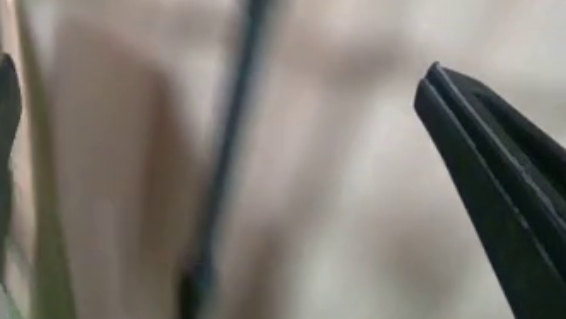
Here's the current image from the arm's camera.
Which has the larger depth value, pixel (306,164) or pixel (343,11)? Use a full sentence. Looking at pixel (306,164) and pixel (343,11), the one further back is pixel (306,164).
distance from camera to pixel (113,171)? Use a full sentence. Pixel (113,171) appears at a camera distance of 68.7cm.
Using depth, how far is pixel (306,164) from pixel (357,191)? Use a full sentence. The Euclidean distance from pixel (306,164) to pixel (357,191) measures 7.4cm.
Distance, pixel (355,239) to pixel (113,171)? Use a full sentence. The direct distance between pixel (355,239) and pixel (113,171) works out to 32.7cm.
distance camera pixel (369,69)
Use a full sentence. From where the picture was taken, pixel (369,69) is about 55.3cm away.
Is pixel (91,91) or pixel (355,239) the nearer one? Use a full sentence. Between pixel (91,91) and pixel (355,239), the one more in the foreground is pixel (91,91).
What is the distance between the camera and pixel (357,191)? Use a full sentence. The depth of pixel (357,191) is 69.1cm.
